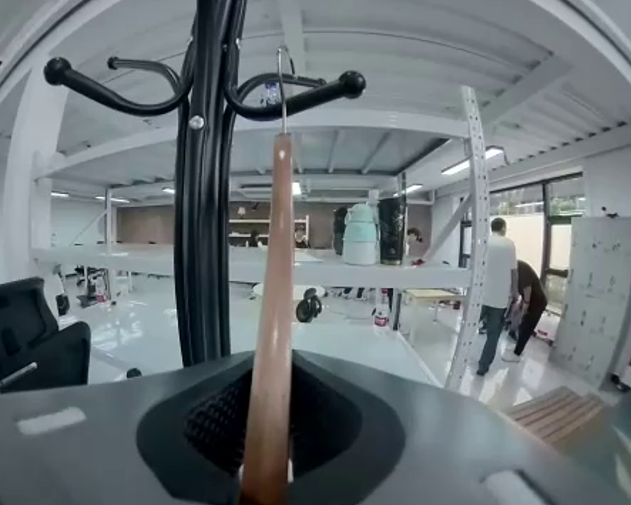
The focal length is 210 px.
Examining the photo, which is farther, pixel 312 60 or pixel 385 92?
pixel 385 92

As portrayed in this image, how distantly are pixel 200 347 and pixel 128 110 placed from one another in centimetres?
22.3

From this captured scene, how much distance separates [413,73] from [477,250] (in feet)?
5.634

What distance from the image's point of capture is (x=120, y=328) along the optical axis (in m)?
0.801

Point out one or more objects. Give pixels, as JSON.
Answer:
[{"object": "hanger", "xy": [269, 303]}]

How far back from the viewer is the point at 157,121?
6.151ft

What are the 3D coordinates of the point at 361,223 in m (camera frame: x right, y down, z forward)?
(0.129, -0.082, 0.606)

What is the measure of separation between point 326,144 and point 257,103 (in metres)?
1.649

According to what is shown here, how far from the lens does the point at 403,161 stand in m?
0.918

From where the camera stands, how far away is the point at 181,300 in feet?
0.554

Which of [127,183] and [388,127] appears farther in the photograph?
[127,183]

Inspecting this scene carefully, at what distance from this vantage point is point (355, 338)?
1.014 m

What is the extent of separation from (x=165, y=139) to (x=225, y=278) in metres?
0.616

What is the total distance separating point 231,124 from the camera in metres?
0.177

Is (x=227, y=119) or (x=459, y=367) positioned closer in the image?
(x=227, y=119)

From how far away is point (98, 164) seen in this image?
0.604 m

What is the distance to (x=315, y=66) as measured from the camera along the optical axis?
136.6 centimetres

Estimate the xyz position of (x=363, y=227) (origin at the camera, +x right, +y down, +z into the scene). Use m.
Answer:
(0.137, -0.070, 0.603)
